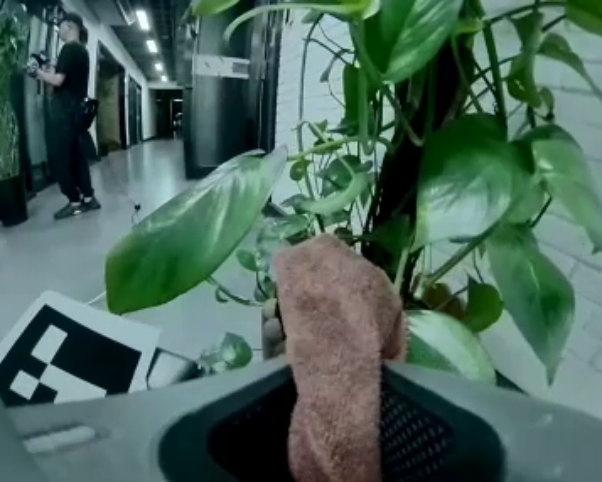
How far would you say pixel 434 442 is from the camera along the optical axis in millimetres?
56

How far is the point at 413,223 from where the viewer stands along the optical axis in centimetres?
28.7

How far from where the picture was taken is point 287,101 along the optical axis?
1.419 meters

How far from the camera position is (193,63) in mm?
2443

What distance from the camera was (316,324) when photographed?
89 mm

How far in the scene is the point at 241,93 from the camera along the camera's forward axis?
2.703m

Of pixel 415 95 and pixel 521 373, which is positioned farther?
pixel 521 373

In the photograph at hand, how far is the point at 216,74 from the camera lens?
255.6 cm

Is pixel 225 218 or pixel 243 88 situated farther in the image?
pixel 243 88

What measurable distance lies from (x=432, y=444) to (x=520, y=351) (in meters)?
0.657

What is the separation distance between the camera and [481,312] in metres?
0.215

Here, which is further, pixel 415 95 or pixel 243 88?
pixel 243 88

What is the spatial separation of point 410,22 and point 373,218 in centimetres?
25.6

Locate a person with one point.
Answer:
(69, 108)

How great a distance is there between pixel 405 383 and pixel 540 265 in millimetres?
151

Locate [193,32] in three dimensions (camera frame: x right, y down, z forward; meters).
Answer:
(-1.290, -2.293, 2.312)

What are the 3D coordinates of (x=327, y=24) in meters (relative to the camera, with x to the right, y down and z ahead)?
(0.091, -0.978, 0.932)

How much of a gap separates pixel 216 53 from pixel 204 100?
0.558m
